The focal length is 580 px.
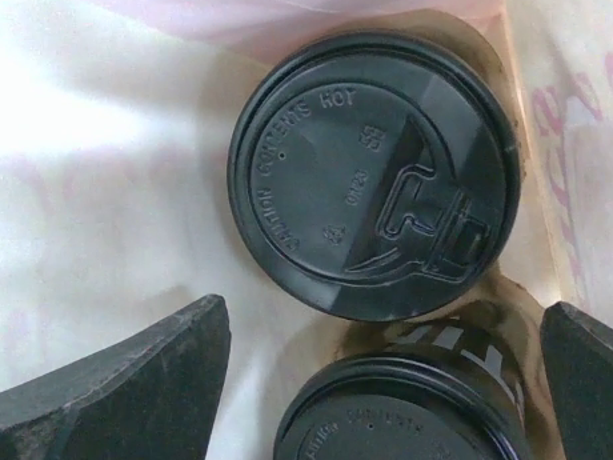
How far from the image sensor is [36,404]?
0.280 ft

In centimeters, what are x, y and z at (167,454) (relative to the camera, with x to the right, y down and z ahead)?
(-2.6, 4.3, 11.4)

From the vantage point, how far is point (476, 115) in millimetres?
130

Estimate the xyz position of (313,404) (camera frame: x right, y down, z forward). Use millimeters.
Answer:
(2, 42, 140)

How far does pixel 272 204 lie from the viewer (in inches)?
5.81

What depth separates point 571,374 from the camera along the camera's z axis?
4.60 inches

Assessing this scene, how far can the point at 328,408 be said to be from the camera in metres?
0.137

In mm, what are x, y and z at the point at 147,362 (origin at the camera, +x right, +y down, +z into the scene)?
(-27, 23, 106)

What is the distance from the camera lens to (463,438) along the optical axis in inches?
4.93

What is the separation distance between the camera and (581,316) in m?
0.120

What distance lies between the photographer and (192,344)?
0.419 ft

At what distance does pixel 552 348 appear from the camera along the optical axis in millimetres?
131

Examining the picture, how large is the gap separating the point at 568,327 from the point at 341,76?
7.7cm
